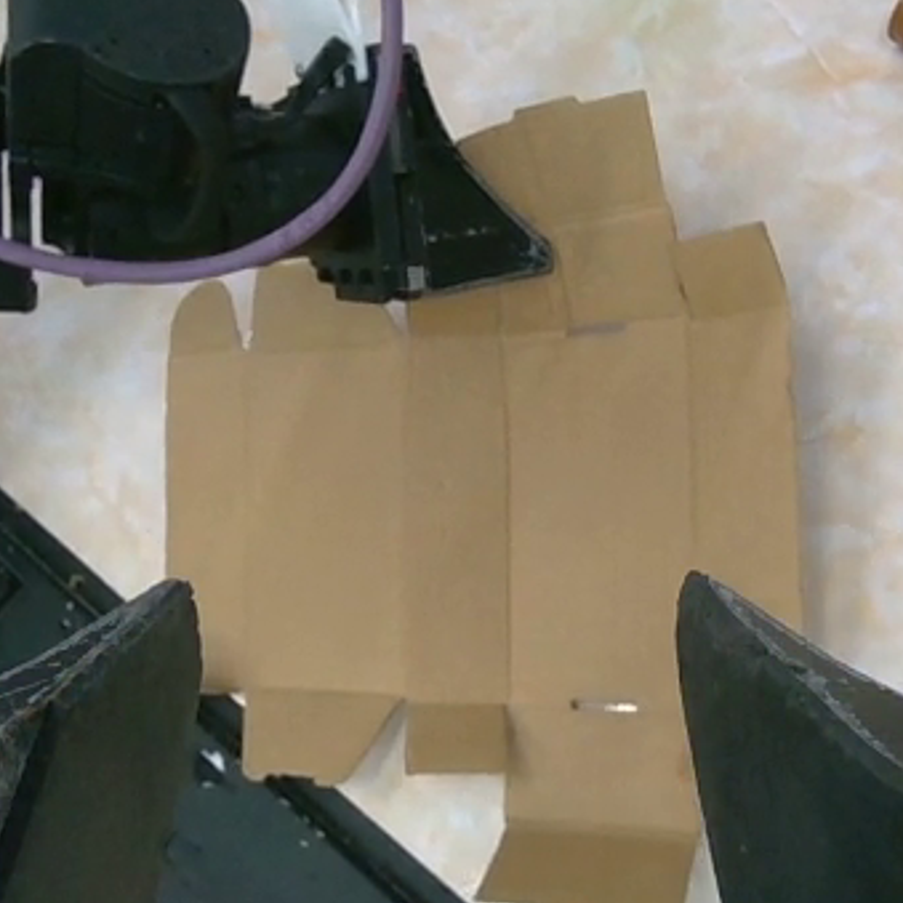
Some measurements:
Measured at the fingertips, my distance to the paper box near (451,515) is 343 millimetres.
